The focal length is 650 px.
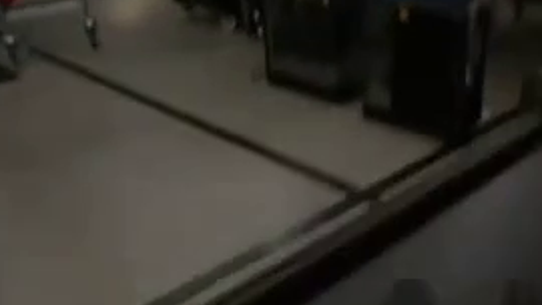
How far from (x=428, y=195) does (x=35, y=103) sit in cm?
292.5

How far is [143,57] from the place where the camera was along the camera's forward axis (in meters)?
3.715

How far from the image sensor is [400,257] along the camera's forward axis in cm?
45.9

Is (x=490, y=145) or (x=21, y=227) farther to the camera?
(x=21, y=227)

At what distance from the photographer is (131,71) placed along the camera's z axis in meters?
3.512

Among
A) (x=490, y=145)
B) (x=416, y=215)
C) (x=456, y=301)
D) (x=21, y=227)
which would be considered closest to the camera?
(x=456, y=301)

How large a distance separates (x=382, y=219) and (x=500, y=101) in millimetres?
2331

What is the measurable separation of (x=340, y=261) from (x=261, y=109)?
253.0cm

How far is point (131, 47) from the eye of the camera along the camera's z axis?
154.14 inches

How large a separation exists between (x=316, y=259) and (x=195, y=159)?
2.110 metres

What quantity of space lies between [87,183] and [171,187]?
30.4 centimetres

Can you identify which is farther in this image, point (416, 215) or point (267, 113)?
point (267, 113)

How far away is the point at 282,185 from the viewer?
7.522ft

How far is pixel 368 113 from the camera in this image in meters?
2.849

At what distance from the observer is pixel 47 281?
1897 mm

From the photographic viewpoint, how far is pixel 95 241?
206.1 cm

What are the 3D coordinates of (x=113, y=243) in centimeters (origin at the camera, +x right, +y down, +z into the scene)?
(-45.6, 27.5, 204.0)

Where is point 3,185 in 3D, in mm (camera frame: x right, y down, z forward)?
(-904, 121, 2448)

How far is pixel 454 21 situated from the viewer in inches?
96.14

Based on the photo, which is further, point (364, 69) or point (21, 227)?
point (364, 69)

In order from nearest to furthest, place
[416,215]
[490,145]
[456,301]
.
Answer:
[456,301]
[416,215]
[490,145]

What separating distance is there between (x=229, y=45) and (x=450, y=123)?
1.660 m

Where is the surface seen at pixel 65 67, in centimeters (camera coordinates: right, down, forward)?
(-102.4, -42.8, 361.8)
